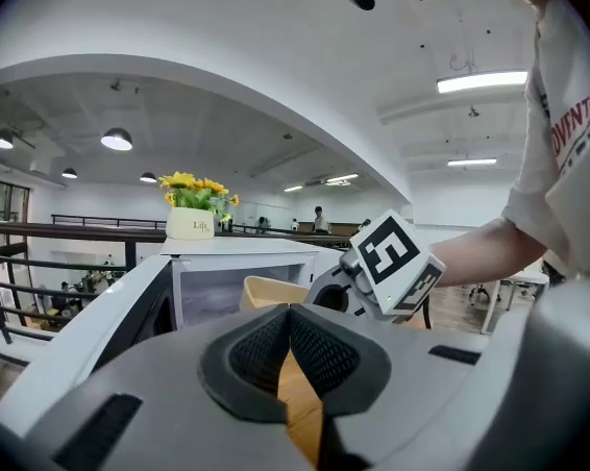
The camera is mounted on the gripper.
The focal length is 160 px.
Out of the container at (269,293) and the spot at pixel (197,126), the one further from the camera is the spot at pixel (197,126).
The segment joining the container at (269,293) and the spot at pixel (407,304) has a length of 20.4 cm.
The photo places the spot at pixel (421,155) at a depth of 329.9 cm.
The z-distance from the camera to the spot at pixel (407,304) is 12.3 cm.
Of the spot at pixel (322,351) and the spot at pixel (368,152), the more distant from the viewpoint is the spot at pixel (368,152).
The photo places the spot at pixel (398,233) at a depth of 13.3 cm.
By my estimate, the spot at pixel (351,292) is 18.0 cm from the camera.
